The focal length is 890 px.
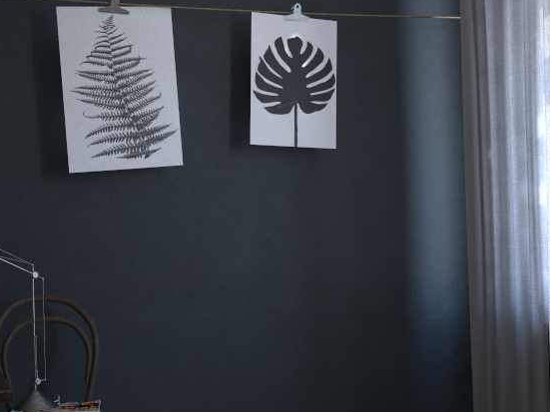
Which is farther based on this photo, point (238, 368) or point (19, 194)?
point (238, 368)

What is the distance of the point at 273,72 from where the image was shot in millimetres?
3830

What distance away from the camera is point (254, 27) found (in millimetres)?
3811

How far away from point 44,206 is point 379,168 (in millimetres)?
1526

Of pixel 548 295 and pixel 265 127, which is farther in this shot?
pixel 265 127

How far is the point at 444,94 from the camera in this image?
4265 mm

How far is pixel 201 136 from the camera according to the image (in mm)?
3809

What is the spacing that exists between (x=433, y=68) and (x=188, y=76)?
1218 millimetres

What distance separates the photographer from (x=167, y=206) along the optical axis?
374cm

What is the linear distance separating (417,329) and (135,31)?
6.10 ft

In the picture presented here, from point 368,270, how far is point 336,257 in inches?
6.8

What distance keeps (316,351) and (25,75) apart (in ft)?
5.61

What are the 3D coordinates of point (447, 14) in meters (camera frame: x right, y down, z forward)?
(0.83, -0.92, 4.30)

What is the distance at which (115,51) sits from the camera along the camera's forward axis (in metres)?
3.60

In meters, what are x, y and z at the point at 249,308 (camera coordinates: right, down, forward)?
(-0.11, 0.45, 3.84)

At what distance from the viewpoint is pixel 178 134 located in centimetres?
368

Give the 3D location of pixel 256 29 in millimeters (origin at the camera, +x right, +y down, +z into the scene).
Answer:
(-81, -753, 3812)

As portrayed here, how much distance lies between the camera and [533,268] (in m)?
3.60

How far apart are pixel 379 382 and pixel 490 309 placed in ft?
1.99

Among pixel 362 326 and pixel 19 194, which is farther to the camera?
pixel 362 326

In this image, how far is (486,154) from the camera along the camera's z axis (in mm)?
3972
